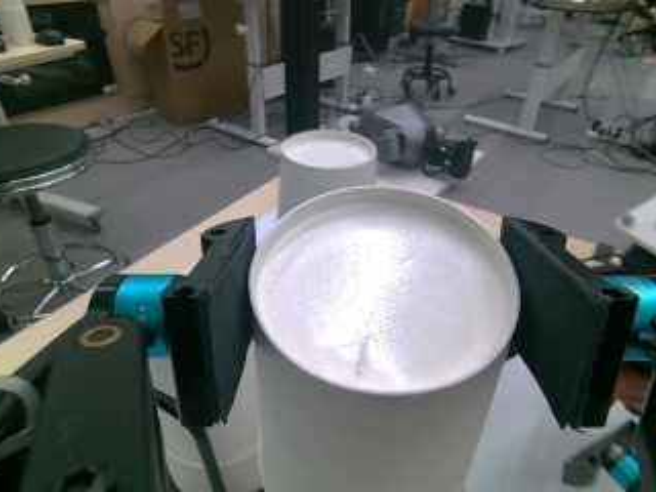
**Question:** At what distance from the camera does the point at (499, 35) appear? A rough figure will do.
**Answer:** 446 cm.

**Question:** At what distance from the camera does the point at (9, 154) appear? A rough figure will do.
**Answer:** 98 cm.

**Question:** At what distance from the camera does the point at (564, 160) appear? A rough figure will do.
**Answer:** 231 cm.

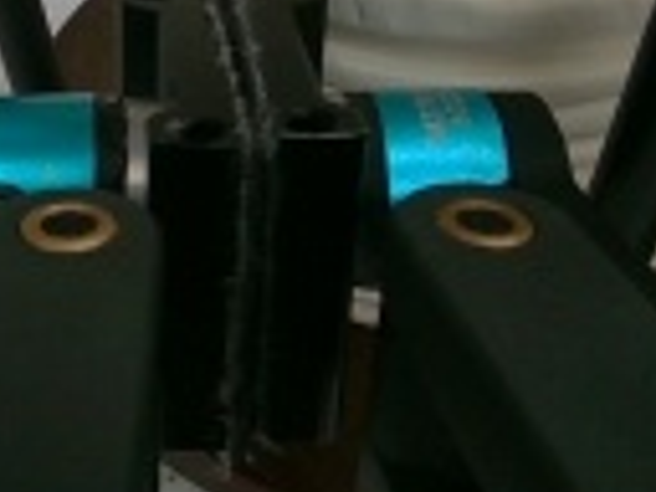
**Question:** At what distance from the camera does the point at (356, 135) appear? A rough figure will do.
**Answer:** 7 cm.

**Question:** At what distance from the camera does the point at (571, 361) appear? A rough figure will do.
**Answer:** 6 cm.

**Question:** At what distance from the camera does the point at (53, 135) appear? A rough figure will do.
**Answer:** 7 cm.

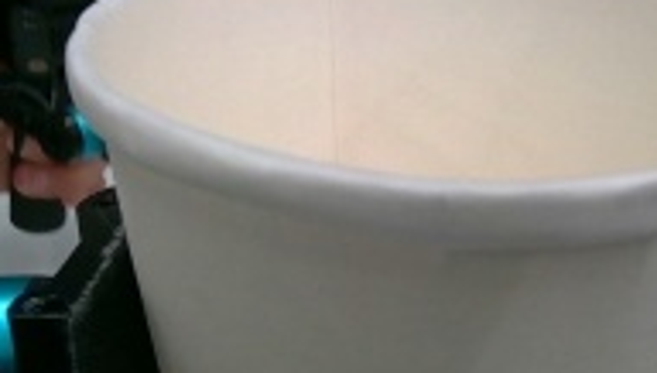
**Question:** At what distance from the camera does the point at (5, 179) appear? A rough figure will do.
**Answer:** 31 cm.

**Question:** At what distance from the camera does the point at (114, 340) appear? A rough figure will do.
**Answer:** 8 cm.

**Question:** At what distance from the camera does the point at (15, 213) appear? A rough figure will do.
**Answer:** 31 cm.

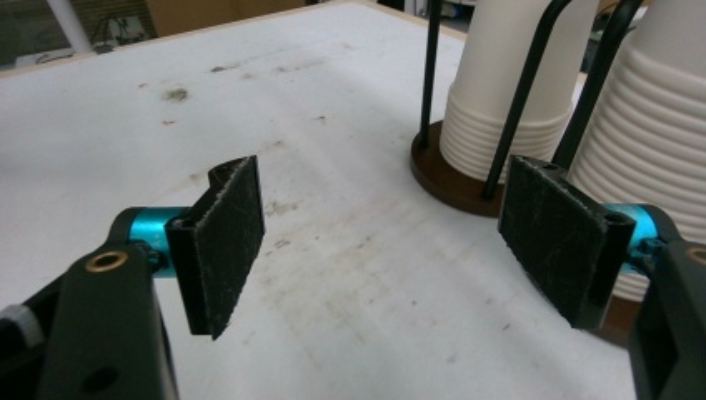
**Question:** At what distance from the camera does the point at (92, 182) appear? A rough figure will do.
**Answer:** 26 cm.

**Question:** At what distance from the camera does the point at (323, 227) appear? A rough figure will do.
**Answer:** 22 cm.

**Question:** At what distance from the camera does the point at (240, 362) appear? A rough figure will do.
**Answer:** 16 cm.

